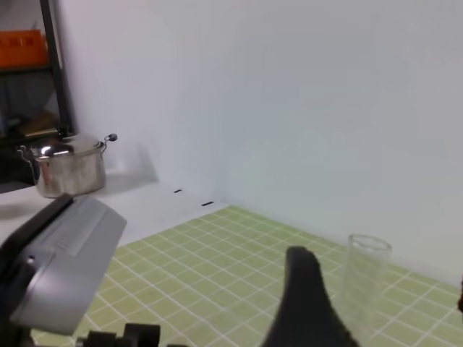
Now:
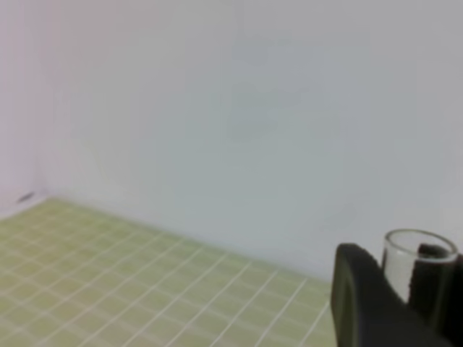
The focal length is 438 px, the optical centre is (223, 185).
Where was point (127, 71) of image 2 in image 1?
[317, 92]
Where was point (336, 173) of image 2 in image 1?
out of view
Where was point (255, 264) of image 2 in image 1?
[440, 285]
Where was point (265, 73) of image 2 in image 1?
out of view
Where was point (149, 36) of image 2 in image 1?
[344, 59]
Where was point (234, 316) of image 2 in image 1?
[423, 332]
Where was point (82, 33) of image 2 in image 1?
[277, 59]
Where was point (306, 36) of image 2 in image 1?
out of view
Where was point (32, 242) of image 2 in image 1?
[221, 241]
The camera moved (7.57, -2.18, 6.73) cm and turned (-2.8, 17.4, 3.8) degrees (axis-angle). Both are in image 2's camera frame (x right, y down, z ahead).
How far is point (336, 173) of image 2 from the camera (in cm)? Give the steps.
Same point in image 1: out of view, so can't triangulate
Depth ~ 61.7 cm
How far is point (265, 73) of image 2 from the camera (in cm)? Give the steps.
Same point in image 1: out of view, so can't triangulate
Depth ~ 62.7 cm
